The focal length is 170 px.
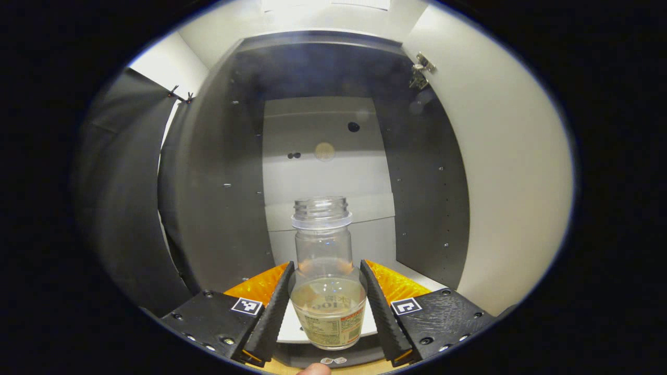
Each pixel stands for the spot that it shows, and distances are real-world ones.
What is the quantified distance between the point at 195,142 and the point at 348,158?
369 mm

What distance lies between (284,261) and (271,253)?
0.045 m

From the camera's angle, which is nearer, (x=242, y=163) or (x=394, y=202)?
(x=242, y=163)

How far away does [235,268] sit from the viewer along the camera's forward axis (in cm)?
17.6

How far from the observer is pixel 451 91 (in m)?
0.171

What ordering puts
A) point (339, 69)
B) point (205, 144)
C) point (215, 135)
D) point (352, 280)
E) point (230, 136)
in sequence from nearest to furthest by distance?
point (352, 280)
point (205, 144)
point (215, 135)
point (230, 136)
point (339, 69)

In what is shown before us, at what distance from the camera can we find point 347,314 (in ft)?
0.268

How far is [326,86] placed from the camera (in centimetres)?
39.3

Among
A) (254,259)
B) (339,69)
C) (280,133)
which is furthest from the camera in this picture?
(280,133)

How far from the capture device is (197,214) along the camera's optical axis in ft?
0.411

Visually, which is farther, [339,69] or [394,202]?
[394,202]

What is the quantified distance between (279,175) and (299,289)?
0.353 metres

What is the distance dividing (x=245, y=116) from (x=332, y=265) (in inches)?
12.90

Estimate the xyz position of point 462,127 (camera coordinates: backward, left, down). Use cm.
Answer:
(-17.8, -20.0, -10.7)

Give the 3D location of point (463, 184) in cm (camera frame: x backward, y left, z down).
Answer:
(-20.0, -20.5, -0.9)

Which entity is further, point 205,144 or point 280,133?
point 280,133

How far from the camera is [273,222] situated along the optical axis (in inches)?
15.06

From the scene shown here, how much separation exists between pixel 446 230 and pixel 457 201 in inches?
2.65

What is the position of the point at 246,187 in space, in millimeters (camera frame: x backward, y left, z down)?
(-279, 155, -4)

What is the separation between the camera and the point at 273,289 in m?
0.088

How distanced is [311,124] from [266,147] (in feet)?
0.483

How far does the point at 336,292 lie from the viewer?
0.284ft

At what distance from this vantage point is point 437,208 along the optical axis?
0.269 metres
